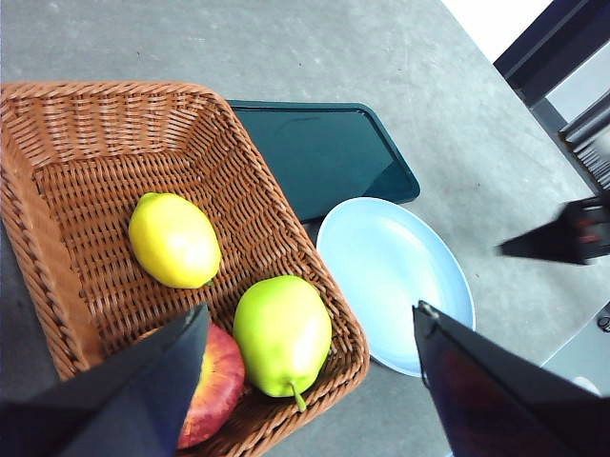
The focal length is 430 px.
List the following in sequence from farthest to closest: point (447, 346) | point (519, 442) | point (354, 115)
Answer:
point (354, 115), point (447, 346), point (519, 442)

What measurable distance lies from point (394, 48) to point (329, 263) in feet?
1.685

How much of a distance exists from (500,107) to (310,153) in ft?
1.837

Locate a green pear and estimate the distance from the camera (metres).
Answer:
(281, 331), 0.282 metres

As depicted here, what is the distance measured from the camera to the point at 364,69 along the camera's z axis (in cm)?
68.8

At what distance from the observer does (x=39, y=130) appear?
0.324 metres

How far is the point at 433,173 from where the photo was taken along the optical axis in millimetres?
629

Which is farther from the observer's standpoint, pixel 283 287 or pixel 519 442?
pixel 283 287

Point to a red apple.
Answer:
(216, 385)

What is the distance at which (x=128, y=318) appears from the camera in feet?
1.006

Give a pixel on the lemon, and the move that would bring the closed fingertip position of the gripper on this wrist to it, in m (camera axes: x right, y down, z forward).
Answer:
(174, 240), offset (-0.095, -0.019, 0.167)

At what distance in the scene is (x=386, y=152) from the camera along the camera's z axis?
23.25 inches

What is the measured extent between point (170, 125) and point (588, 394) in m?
0.383

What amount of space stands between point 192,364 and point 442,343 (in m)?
0.066

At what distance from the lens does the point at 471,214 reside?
62.3 centimetres

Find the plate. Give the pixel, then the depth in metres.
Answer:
(391,276), 0.479 metres

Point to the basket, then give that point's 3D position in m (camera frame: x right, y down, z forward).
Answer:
(58, 276), at (-0.152, 0.029, 0.262)

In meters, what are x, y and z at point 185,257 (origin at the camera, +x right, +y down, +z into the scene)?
(-0.088, 0.020, 0.302)

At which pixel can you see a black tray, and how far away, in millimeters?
(324, 151), 527 millimeters

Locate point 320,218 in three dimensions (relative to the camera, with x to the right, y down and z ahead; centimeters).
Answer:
(0.9, -1.1, 46.4)

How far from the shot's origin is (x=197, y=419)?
24.7cm

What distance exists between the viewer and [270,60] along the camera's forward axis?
0.576 meters

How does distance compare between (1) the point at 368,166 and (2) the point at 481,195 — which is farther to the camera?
(2) the point at 481,195
